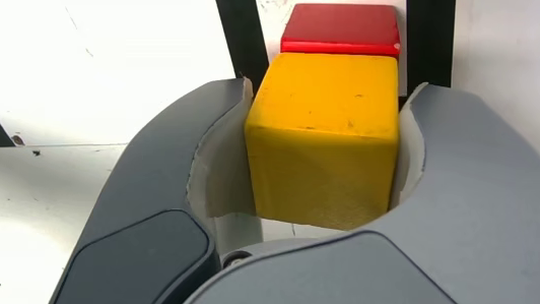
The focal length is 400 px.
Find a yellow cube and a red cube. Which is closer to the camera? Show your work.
Yellow cube: pixel (324, 137), depth ~ 10.3 cm
Red cube: pixel (341, 28), depth ~ 14.2 cm
Compare the depths: 10.3 < 14.2
Closer to the camera: yellow cube
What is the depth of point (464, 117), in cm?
8.8
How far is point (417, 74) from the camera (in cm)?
17.4
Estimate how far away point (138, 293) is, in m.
0.063
